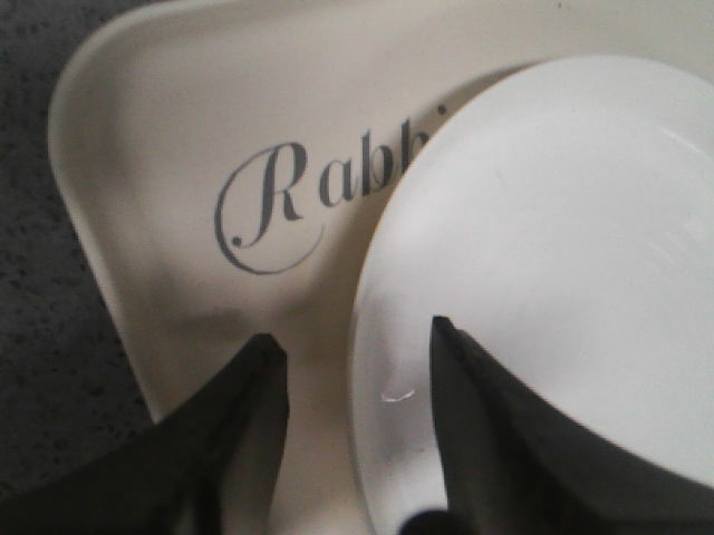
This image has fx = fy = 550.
Work out how far pixel [369, 385] is from the camera's viewpoint. Give it in centimeters.
=> 14.9 cm
Work out how far pixel [354, 85] is from the camera's viewpoint. Give it in centimeters.
=> 15.9 cm
Work out how far pixel [36, 256] is from the camera's viewpoint. Give it in centimeters.
=> 13.0 cm
Work out how far pixel [539, 104] is from the camera's viewpoint. Give it in centimeters.
=> 16.1 cm
Work out how far pixel [515, 88] is from the camera's viewpoint. Give it in centimeters.
=> 15.2 cm
Work out how far pixel [500, 252] is from the camera's viewpoint. Give it in centimeters.
=> 16.8 cm
What's the camera's distance to pixel [407, 279]? Give it in centimeters.
=> 15.3 cm
